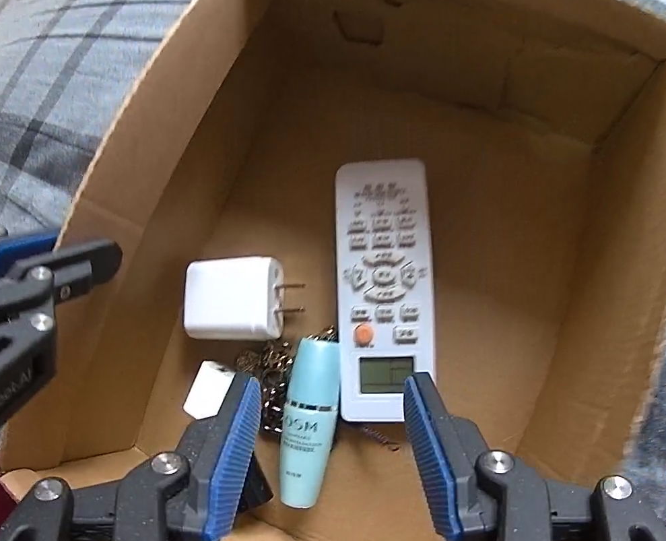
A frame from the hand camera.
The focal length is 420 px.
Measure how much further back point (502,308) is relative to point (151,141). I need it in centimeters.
About 4.0 centimetres.
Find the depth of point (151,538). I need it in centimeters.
About 5.4 centimetres.
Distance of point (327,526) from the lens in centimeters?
About 19.9 centimetres.
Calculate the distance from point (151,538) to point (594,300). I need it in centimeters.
About 18.3 centimetres.
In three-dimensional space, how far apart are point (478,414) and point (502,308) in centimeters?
About 5.6 centimetres.
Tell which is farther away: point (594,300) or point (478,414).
Point (478,414).
